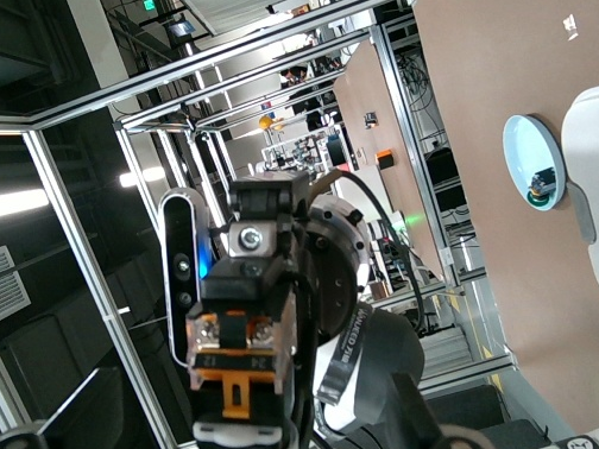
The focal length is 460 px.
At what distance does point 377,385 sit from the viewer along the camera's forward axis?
34.4cm

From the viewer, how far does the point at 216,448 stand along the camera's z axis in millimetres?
131

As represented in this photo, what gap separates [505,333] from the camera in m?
1.460

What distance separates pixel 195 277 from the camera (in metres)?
0.242

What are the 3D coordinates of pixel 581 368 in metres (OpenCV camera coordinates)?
(0.599, 0.307, 0.989)

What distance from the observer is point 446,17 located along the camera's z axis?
42.47 inches

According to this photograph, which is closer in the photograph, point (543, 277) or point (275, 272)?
point (275, 272)

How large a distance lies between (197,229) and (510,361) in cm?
147.0

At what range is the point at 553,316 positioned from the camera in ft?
3.429

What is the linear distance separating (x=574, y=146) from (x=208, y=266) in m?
0.385

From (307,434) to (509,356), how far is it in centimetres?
149.5

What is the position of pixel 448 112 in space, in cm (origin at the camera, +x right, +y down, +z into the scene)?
(42.0, -31.7, 129.9)

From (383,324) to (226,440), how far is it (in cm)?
24.3

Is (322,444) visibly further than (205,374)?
Yes

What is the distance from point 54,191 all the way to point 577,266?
1344mm

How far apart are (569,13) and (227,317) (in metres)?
0.716

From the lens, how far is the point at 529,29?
74.6cm

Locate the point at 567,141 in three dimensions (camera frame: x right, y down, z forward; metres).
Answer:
(0.265, -0.082, 0.457)

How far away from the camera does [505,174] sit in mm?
1043

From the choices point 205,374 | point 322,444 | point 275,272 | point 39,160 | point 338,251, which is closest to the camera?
point 205,374

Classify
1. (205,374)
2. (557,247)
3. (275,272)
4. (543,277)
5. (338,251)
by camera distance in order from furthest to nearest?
(543,277)
(557,247)
(338,251)
(275,272)
(205,374)

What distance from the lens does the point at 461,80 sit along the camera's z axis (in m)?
1.117

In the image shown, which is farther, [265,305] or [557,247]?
[557,247]
